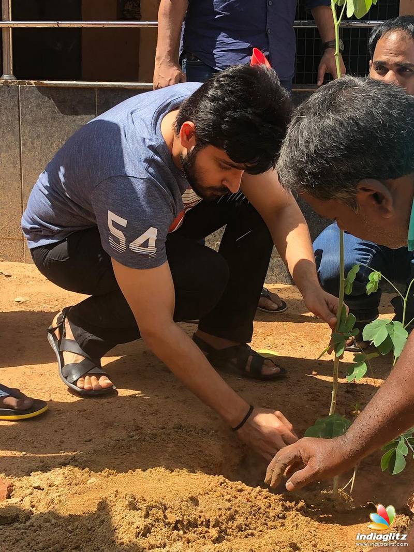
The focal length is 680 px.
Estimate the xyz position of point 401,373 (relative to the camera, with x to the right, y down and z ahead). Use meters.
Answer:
(0.43, 0.22, 1.51)

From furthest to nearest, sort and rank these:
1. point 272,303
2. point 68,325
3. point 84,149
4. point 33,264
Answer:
1. point 33,264
2. point 272,303
3. point 68,325
4. point 84,149

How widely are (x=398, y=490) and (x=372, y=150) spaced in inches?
59.9

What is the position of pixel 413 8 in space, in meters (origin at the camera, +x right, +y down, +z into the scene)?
(1.35, -1.75, 4.42)

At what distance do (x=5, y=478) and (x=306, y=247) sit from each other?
55.7 inches

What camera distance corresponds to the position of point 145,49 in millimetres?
8328

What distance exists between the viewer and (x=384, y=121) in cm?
152

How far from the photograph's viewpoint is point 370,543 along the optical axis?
7.03ft

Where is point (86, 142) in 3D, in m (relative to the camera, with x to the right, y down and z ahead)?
(-0.46, -0.51, 2.56)

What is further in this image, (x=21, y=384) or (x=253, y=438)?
(x=21, y=384)

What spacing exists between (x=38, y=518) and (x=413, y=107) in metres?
1.55

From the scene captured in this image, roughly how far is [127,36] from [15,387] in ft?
23.2

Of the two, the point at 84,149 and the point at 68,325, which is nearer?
the point at 84,149

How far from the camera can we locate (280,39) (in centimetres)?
351

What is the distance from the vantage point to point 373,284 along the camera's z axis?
217 cm

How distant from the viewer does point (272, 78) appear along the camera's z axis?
2209 millimetres

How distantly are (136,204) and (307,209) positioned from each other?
2.25 meters

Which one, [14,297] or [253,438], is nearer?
[253,438]

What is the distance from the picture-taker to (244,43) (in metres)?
3.41

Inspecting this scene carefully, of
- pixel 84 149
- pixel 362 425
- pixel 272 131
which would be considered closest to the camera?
pixel 362 425

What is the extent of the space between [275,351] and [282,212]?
0.88 metres

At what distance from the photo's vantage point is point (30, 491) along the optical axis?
2129 millimetres

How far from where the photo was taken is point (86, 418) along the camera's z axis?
8.55 ft
